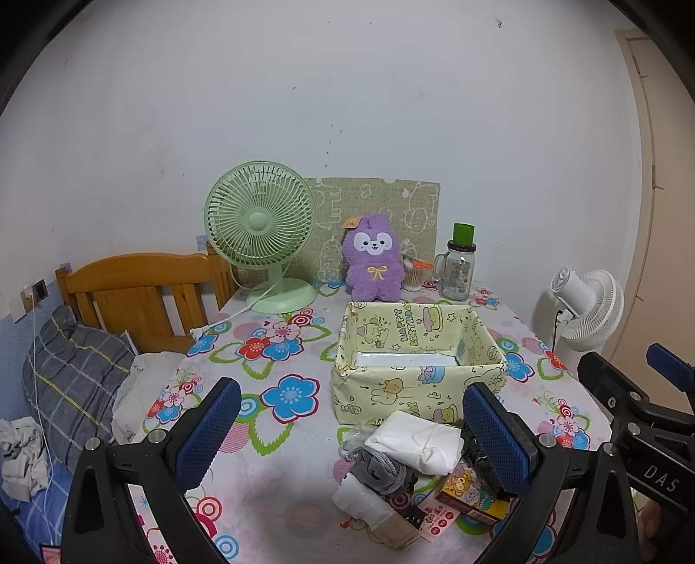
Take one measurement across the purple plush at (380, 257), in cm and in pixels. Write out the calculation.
Real size: about 12.6 cm
Opposite edges: (348, 262), (400, 255)
Size in the image = sqrt((400 - 348)^2 + (262 - 255)^2) = 52 px
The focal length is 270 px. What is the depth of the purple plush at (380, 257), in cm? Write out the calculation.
Depth = focal length * real size / size in the image = 270 * 12.6 / 52 = 65.4 cm
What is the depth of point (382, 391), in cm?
26.9
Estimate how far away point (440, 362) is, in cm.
39.3
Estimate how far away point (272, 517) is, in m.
0.190
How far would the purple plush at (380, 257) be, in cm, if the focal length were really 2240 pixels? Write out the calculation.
Depth = focal length * real size / size in the image = 2240 * 12.6 / 52 = 542.8 cm
